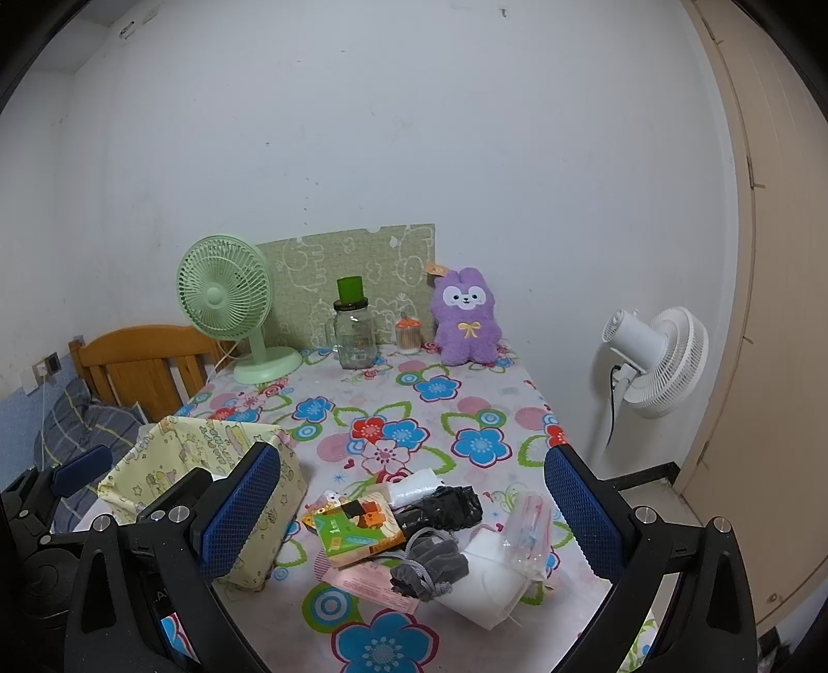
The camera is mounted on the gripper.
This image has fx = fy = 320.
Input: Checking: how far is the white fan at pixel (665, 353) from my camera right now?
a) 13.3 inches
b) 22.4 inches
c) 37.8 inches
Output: b)
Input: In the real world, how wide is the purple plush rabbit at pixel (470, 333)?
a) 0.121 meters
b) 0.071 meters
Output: a)
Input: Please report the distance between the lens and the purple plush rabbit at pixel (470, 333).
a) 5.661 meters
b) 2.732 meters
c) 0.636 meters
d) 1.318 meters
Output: c)
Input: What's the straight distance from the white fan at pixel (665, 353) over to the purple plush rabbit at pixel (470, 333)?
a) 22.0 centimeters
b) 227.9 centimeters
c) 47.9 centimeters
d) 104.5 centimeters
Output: c)
